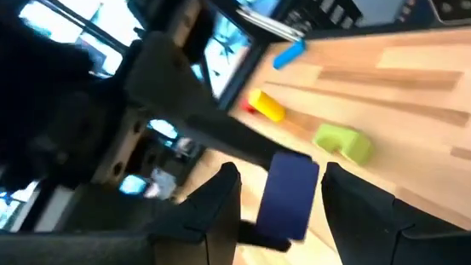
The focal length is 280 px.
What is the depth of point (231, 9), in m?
0.593
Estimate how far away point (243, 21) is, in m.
0.608
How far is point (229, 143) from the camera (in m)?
0.110
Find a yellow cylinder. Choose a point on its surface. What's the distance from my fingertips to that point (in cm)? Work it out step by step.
Where the fingertips would meet: at (280, 178), depth ≈ 11.0 cm
Yellow cylinder: at (266, 105), depth ≈ 45.7 cm
Ahead = object depth - fingertip depth = 45.7 - 11.0 = 34.7 cm
Right of the fingertips ≈ 0.9 cm
Down from the fingertips ≈ -6.0 cm
Total distance = sqrt(ahead^2 + right^2 + down^2) = sqrt(34.7^2 + 0.9^2 + (-6.0)^2) = 35.2 cm
